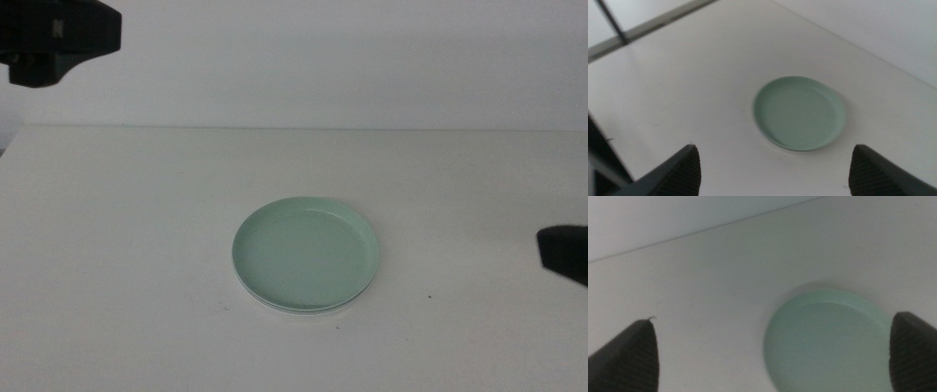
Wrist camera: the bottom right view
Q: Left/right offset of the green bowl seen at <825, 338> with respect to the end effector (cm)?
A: right by 8.4 cm
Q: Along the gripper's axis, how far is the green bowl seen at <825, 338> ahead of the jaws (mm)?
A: 351 mm
